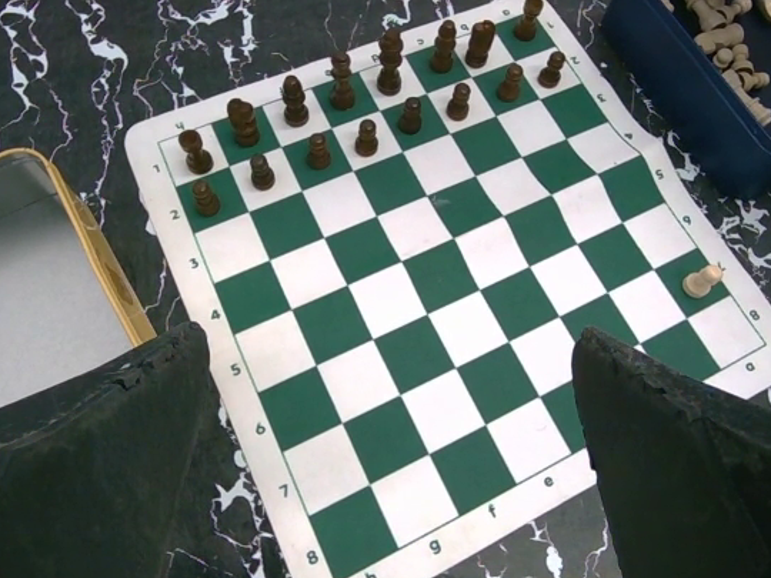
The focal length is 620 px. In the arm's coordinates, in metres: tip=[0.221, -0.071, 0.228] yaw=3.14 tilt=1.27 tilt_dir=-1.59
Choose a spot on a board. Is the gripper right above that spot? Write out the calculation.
Board: at (394, 281)
Going straight down, the gripper lands at: (366, 444)
Gap right in the picture ≈ 0.016 m
Gap up in the picture ≈ 0.098 m
Picture right, in the arm's axes = (cos(yaw), sin(yaw)) = (cos(3.14), sin(3.14)) = (-1.000, 0.002)
Picture up, in the arm's axes = (-sin(yaw), cos(yaw)) = (-0.002, -1.000)
Move = gap right × picture right + gap up × picture up = 0.016 × (-1.000, 0.002) + 0.098 × (-0.002, -1.000) = (-0.016, -0.098) m
Target = tip + move = (0.221, -0.071) + (-0.016, -0.098) = (0.205, -0.169) m
Length of the move = √((-0.016)² + (-0.098)²) = 0.099 m
Lined up (within 0.02 m)? 0.099 ≥ 0.02, so no
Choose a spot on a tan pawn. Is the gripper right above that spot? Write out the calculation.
Tan pawn: at (701, 280)
Going straight down, the gripper lands at: (366, 444)
Gap right in the picture ≈ 0.207 m
Gap up in the picture ≈ 0.099 m
Picture right, in the arm's axes = (cos(yaw), sin(yaw)) = (cos(3.14), sin(3.14)) = (-1.000, 0.002)
Picture up, in the arm's axes = (-sin(yaw), cos(yaw)) = (-0.002, -1.000)
Move = gap right × picture right + gap up × picture up = 0.207 × (-1.000, 0.002) + 0.099 × (-0.002, -1.000) = (-0.207, -0.099) m
Target = tip + move = (0.221, -0.071) + (-0.207, -0.099) = (0.014, -0.170) m
Length of the move = √((-0.207)² + (-0.099)²) = 0.229 m
Lined up (within 0.02 m)? 0.229 ≥ 0.02, so no
